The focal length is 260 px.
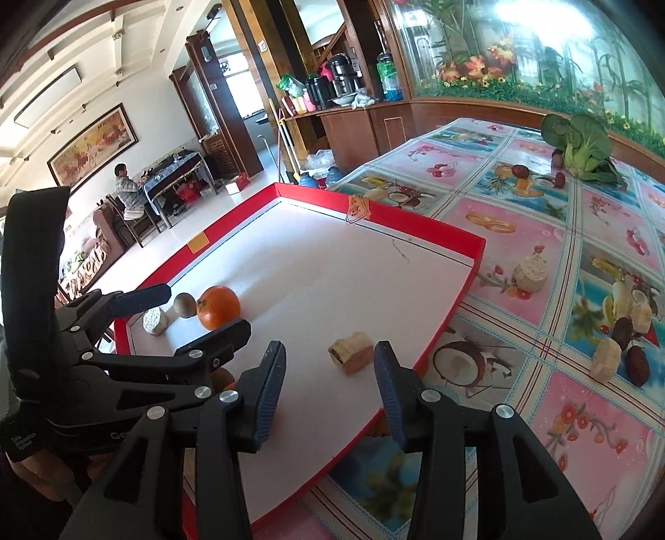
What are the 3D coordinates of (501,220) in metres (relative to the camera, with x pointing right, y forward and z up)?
(0.167, 0.204, 0.059)

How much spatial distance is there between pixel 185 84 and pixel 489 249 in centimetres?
509.9

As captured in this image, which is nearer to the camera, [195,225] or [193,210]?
[195,225]

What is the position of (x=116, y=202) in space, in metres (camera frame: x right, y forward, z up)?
(-3.141, 2.664, 1.152)

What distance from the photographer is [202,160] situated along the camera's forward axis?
2.95 meters

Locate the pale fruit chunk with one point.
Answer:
(351,353)

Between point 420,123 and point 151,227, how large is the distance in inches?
144.35

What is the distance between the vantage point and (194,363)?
98 millimetres

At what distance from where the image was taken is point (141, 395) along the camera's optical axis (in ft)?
0.24

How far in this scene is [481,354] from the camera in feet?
0.42

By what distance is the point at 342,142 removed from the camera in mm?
1456

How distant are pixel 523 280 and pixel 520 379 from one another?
71 millimetres

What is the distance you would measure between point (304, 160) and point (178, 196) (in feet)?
8.44

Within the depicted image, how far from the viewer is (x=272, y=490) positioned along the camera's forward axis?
9.9 cm

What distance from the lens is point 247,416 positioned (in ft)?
0.22

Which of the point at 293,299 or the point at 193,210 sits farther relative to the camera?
the point at 193,210

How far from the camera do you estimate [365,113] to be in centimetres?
115.9

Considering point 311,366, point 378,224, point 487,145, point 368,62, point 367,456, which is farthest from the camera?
point 368,62
